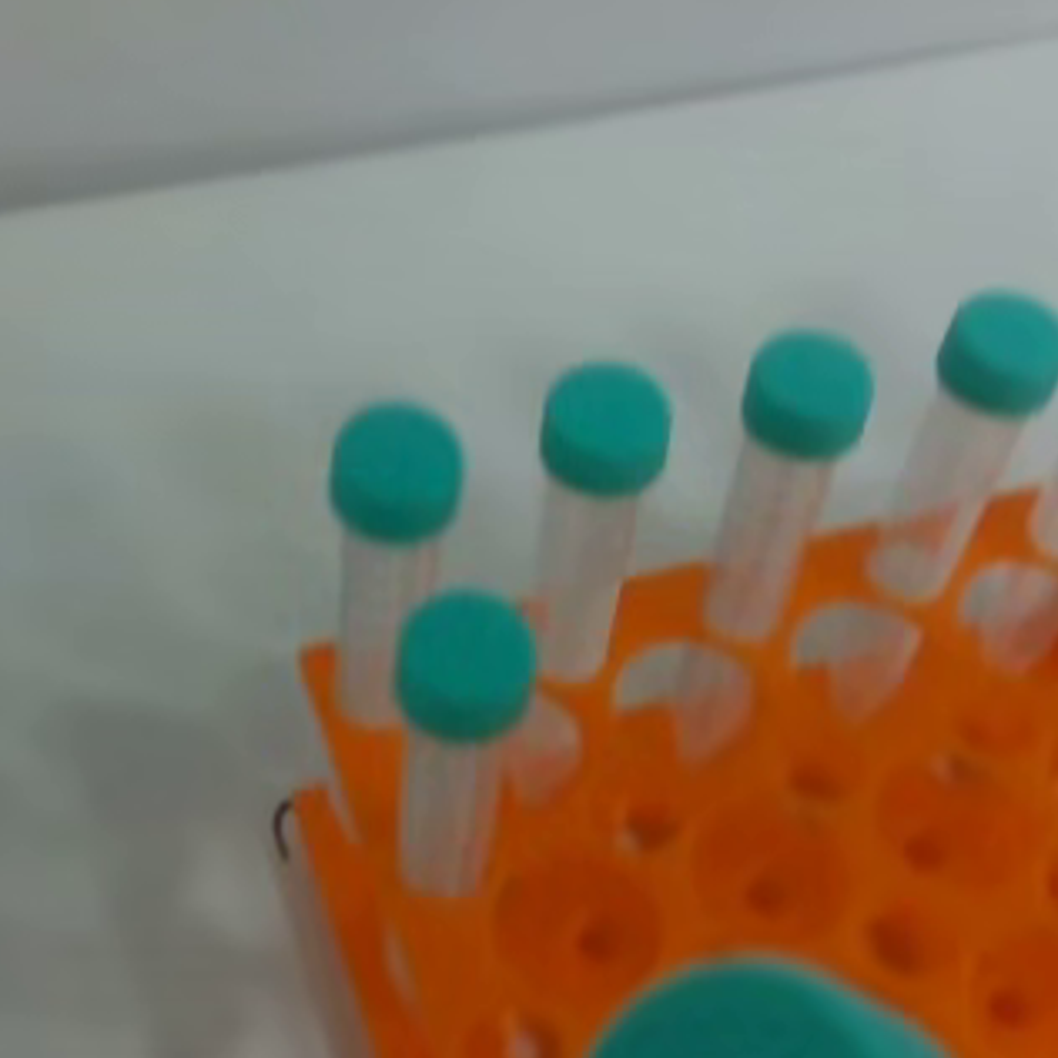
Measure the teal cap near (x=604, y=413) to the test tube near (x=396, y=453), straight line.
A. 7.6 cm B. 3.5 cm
B.
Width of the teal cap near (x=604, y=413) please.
2.0 cm.
